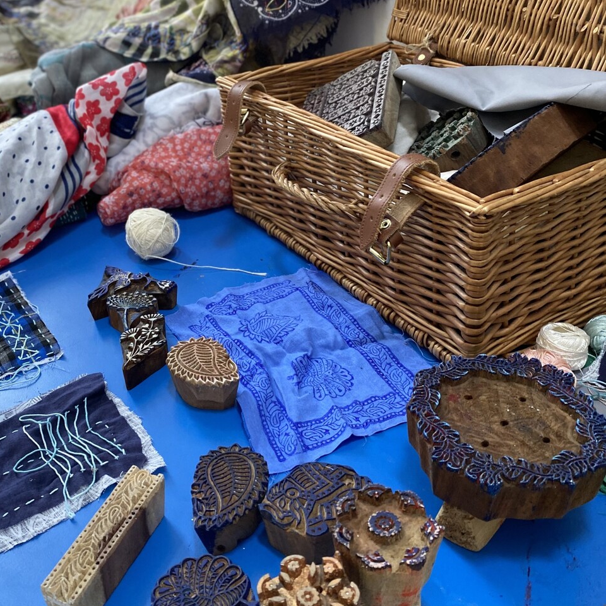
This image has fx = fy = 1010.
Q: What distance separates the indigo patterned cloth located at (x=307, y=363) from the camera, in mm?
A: ~924 mm
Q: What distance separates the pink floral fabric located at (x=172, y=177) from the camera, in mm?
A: ~1181 mm
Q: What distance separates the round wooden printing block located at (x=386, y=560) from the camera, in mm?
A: ~656 mm
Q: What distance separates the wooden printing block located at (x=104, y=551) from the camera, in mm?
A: ~708 mm
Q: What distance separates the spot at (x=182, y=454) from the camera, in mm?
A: ~836 mm
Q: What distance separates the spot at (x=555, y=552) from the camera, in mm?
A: ~738 mm
